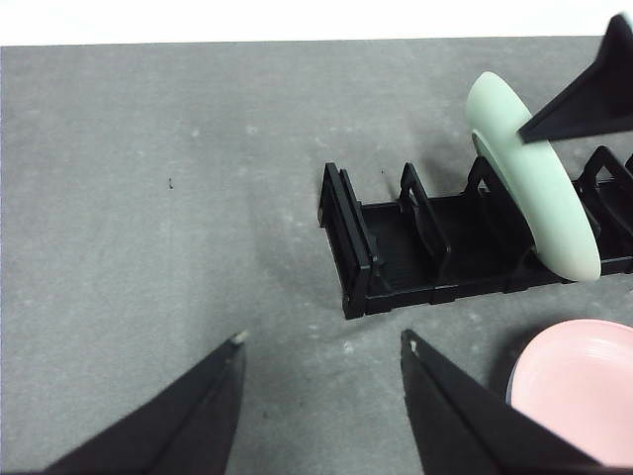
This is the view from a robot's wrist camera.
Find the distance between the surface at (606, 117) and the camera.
Depth: 281 millimeters.
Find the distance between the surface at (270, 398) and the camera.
Depth: 351 millimeters.
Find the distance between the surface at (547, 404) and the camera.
Depth: 366 millimeters.
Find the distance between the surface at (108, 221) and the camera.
Depth: 441 millimeters.
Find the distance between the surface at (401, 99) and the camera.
Depth: 621 millimeters.
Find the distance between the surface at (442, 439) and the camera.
Depth: 90 millimeters.
